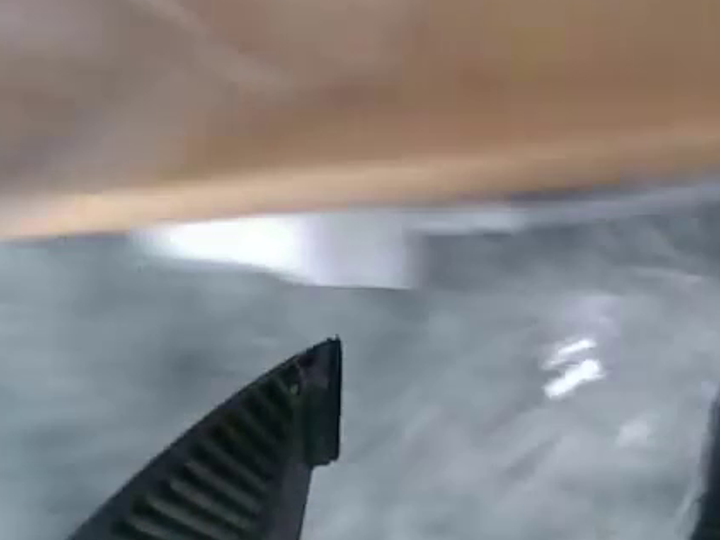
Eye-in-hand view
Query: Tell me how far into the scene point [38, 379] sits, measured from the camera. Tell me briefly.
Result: The range from the camera to point [38, 379] is 158 mm.
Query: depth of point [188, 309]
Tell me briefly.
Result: The distance from the camera to point [188, 309] is 147 mm.
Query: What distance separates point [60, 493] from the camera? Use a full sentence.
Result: The distance between the camera and point [60, 493] comes out to 165 mm.
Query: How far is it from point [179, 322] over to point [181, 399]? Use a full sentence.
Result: The real-world distance between point [179, 322] and point [181, 399] is approximately 16 mm.
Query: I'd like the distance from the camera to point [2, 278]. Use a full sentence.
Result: The estimated depth of point [2, 278] from the camera is 154 mm.
